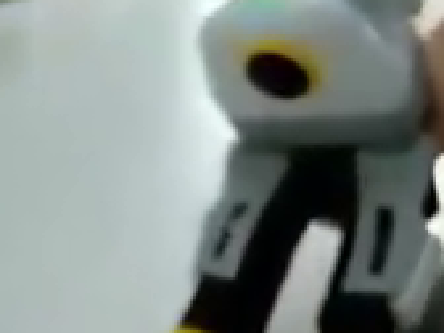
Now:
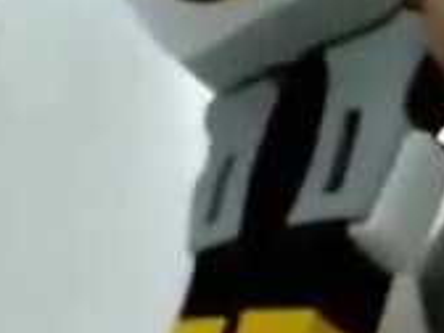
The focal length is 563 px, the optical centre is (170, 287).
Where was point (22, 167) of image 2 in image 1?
[73, 191]
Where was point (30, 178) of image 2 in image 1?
[81, 203]
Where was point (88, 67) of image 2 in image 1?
[126, 97]
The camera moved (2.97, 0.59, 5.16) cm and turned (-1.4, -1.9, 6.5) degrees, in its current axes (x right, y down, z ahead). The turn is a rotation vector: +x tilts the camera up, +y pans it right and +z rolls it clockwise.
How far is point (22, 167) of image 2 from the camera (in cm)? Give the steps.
Match in image 1: (73, 191)
Lens distortion: too large to triangulate
Estimated depth ~ 34.6 cm
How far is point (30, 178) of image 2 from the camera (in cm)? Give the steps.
Match in image 1: (81, 203)
Lens distortion: too large to triangulate
Estimated depth ~ 33.1 cm
